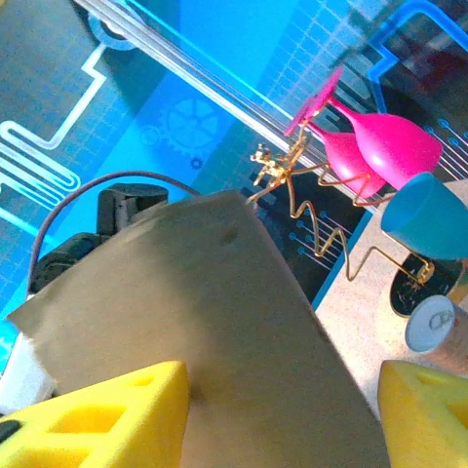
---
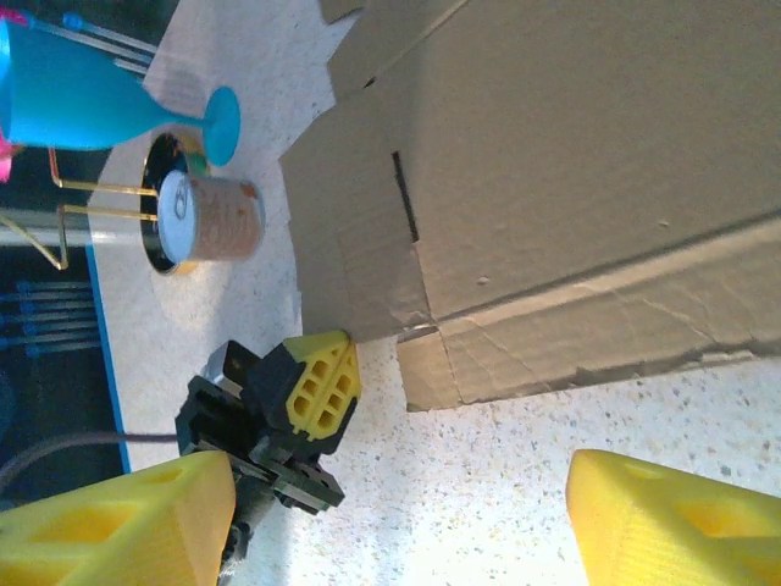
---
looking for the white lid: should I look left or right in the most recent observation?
left
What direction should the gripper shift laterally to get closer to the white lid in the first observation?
right
